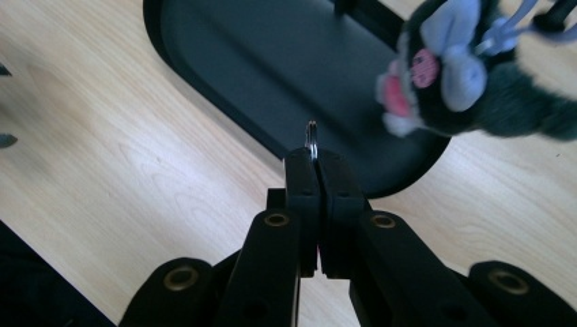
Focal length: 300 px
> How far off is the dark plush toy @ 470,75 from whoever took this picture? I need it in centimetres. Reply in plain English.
The dark plush toy @ 470,75 is at a depth of 14 cm.
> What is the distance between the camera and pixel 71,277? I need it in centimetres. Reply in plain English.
Pixel 71,277 is at a depth of 29 cm.
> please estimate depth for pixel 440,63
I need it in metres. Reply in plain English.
From the viewpoint of this photo, pixel 440,63 is 0.15 m away.
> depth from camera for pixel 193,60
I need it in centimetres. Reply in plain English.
Measured from the camera, pixel 193,60 is 29 cm away.
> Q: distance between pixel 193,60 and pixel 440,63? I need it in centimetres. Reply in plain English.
The Euclidean distance from pixel 193,60 to pixel 440,63 measures 22 cm.
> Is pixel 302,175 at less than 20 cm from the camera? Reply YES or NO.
YES
